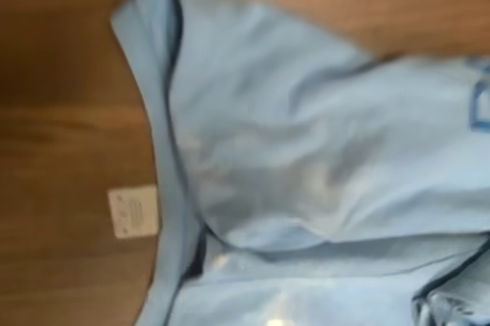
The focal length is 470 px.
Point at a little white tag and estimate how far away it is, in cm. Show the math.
Position in the image: (135, 213)
Endpoints: (131, 188), (136, 237)
Span in the image = √((136 − 131)² + (237 − 188)²) = 49 px
True span ≈ 2.6 cm
Distance = focal length × true span / span in the image = 470 × 2.6 / 49 = 24.9 cm
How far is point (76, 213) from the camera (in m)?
0.235
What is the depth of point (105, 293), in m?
0.254
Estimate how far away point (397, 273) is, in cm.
28.7
